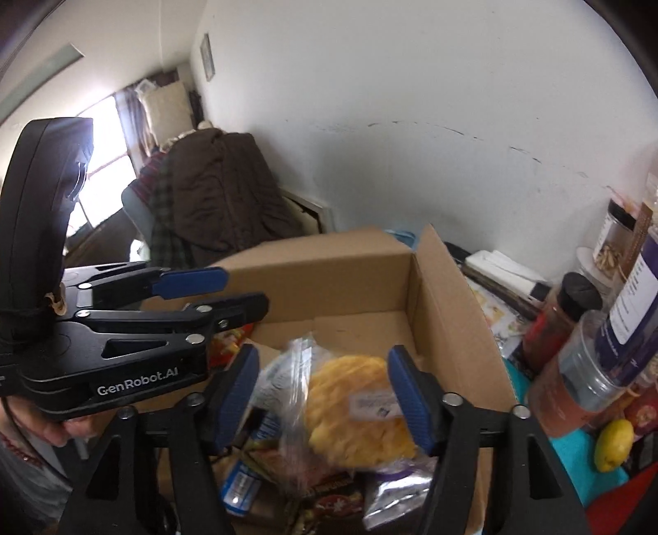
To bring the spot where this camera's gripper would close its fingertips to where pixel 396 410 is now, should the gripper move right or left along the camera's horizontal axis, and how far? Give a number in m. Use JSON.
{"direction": "right", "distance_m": 0.043}

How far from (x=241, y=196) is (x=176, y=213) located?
0.204 m

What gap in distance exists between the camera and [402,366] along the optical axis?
0.099 meters

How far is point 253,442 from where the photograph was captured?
0.535ft

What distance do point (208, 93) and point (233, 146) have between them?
1618 millimetres

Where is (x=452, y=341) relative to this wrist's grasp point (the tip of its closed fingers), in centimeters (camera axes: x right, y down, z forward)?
(8.6, 0.5, 2.5)

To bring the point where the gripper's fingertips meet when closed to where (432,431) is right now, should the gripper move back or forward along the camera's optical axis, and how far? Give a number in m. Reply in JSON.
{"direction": "back", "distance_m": 0.064}

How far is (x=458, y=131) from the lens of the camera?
0.306 metres

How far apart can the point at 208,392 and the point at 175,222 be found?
0.647 metres

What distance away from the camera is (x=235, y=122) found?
1224 millimetres

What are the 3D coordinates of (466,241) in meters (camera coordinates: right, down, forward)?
(0.254, -0.072, 0.399)

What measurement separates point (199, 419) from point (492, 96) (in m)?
0.435

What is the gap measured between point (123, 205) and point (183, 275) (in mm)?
636

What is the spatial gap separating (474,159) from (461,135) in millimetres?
43

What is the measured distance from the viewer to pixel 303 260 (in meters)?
0.246

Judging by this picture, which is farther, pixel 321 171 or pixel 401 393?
pixel 321 171

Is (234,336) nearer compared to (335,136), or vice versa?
(234,336)

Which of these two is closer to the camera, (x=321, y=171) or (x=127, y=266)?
(x=127, y=266)

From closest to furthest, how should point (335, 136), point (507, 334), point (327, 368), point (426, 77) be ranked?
point (327, 368) < point (507, 334) < point (426, 77) < point (335, 136)

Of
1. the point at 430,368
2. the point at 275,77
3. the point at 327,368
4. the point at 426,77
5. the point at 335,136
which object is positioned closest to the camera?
the point at 327,368

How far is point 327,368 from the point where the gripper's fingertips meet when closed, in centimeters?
4.4

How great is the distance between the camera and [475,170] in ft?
1.043

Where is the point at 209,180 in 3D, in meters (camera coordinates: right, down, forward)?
(-0.322, -0.283, 0.619)

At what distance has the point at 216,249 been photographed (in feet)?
2.235

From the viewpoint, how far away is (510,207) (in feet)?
0.954

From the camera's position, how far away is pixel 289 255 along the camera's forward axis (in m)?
0.267

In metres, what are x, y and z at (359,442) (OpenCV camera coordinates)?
(0.021, 0.095, 0.127)
